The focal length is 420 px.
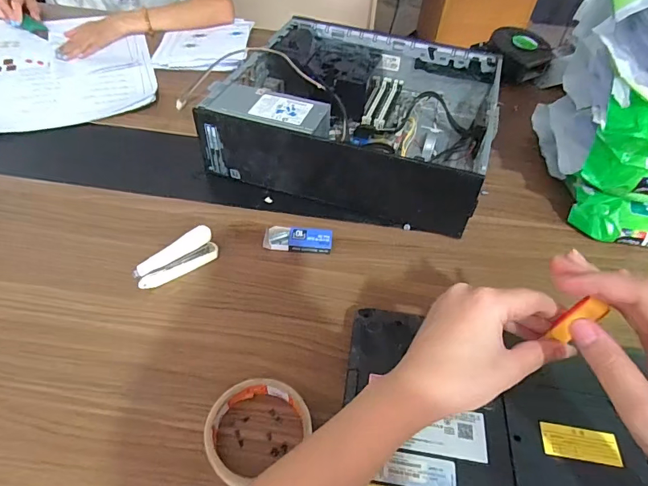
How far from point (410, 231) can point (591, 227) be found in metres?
0.235

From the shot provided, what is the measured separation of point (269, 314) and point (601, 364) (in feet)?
1.002

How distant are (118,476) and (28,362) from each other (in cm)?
15.0

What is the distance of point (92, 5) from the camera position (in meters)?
1.096

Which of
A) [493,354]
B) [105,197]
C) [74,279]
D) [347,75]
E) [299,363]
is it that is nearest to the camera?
[493,354]

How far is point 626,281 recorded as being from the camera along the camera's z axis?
22.0cm

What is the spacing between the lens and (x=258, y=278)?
476 millimetres

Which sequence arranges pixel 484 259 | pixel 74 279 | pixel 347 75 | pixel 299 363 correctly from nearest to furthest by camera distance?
pixel 299 363
pixel 74 279
pixel 484 259
pixel 347 75

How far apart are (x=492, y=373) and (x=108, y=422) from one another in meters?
0.318

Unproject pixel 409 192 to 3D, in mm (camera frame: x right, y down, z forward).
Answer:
(105, -62, 515)

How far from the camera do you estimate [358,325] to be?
408 mm

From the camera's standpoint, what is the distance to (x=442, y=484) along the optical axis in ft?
1.016

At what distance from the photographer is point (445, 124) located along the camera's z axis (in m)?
0.699

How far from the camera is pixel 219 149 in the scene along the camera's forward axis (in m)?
0.561

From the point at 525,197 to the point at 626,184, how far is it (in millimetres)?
128

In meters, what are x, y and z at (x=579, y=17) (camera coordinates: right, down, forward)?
(0.384, -0.339, 0.633)

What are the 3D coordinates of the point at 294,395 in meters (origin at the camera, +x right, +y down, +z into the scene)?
(-0.026, 0.135, 0.366)

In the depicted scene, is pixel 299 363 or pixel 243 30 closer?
pixel 299 363

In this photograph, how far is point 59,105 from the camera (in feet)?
2.259

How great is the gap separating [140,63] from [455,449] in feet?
2.650

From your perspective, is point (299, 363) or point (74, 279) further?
point (74, 279)

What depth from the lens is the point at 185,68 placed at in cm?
78.9

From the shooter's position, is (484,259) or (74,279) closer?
(74,279)
